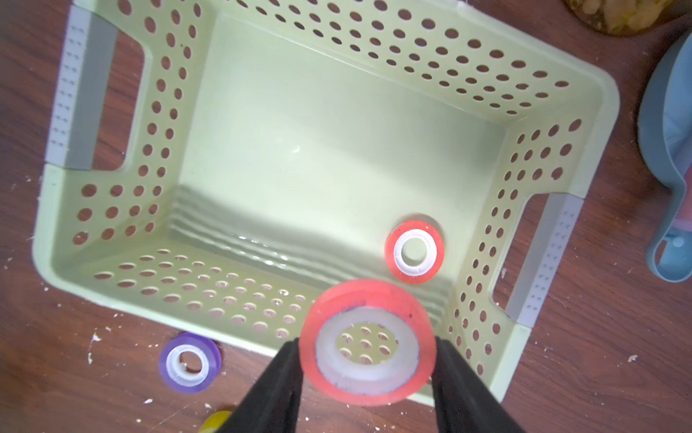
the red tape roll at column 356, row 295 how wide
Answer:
4.7 centimetres
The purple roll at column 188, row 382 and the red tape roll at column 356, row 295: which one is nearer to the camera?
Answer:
The red tape roll
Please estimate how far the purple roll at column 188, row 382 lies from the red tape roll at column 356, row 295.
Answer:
25.0 centimetres
